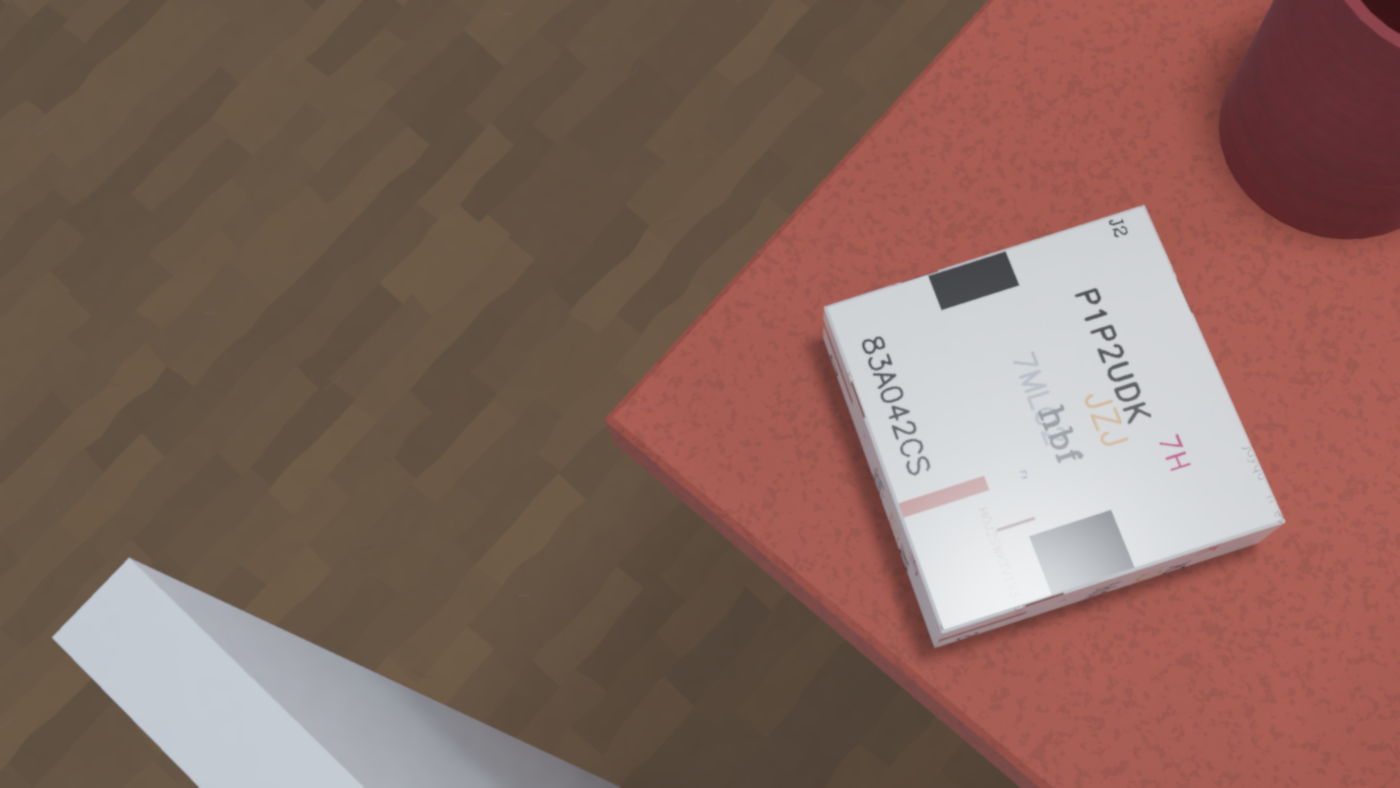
depth at the surface at x=1317, y=101:
386 millimetres
depth at the surface at x=907, y=705:
1055 millimetres
depth at the box at x=1046, y=426:
400 millimetres
depth at the surface at x=90, y=213:
1214 millimetres
